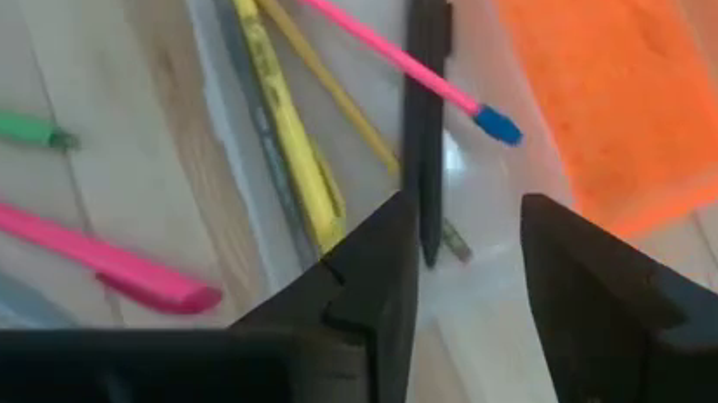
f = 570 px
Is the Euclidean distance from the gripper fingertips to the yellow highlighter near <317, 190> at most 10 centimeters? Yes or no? no
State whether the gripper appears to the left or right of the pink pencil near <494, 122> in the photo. left
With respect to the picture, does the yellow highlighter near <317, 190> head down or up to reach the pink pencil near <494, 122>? up
